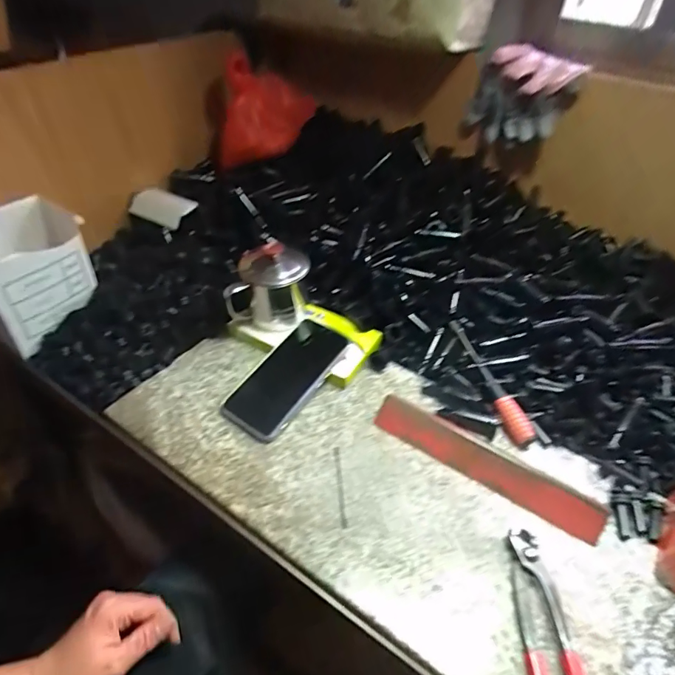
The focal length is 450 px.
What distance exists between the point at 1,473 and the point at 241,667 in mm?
707

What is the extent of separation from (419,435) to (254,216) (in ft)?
1.292

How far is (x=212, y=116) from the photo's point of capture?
2.580 ft

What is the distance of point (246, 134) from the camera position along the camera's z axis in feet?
2.293

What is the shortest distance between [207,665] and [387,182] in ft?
2.174

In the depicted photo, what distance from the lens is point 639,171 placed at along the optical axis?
2.083 feet

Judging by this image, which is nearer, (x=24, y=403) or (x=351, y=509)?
(x=351, y=509)

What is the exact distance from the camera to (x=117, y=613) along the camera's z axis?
40.1 cm

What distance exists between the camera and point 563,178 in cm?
66.4

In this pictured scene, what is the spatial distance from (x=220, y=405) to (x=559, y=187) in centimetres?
57.3

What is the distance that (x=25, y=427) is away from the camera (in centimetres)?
93.6

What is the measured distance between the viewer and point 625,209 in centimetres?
66.2

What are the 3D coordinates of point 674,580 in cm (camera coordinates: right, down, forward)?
(28.0, 20.2, 37.8)

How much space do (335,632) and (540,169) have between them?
1.097 metres

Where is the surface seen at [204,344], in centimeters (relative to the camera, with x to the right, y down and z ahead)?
(-16.9, 0.9, 58.1)

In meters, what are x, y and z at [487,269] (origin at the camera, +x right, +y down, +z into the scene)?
(0.202, -0.092, 0.611)

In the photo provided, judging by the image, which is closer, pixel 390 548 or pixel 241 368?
pixel 390 548

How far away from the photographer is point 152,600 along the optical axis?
0.421m

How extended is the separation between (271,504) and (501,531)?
0.701ft

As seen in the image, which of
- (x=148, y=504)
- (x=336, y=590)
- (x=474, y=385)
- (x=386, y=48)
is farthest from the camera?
(x=148, y=504)

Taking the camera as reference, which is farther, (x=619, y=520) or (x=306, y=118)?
(x=306, y=118)

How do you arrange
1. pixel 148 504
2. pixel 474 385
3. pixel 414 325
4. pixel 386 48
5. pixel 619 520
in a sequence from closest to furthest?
pixel 619 520
pixel 474 385
pixel 414 325
pixel 386 48
pixel 148 504

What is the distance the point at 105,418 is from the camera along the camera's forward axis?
49.3 cm
